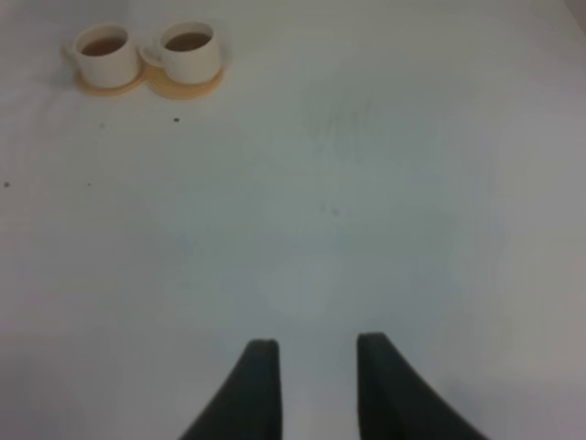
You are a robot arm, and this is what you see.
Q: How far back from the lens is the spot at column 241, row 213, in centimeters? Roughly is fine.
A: Close to 43 cm.
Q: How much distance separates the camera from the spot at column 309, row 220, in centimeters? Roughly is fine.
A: The camera is 43 cm from the spot at column 309, row 220.
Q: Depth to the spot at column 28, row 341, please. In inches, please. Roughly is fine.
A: Maybe 15 in.
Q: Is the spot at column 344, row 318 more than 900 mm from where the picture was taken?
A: No
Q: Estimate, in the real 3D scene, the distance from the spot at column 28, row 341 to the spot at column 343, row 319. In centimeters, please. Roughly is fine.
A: ~21 cm
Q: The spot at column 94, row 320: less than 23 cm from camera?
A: No
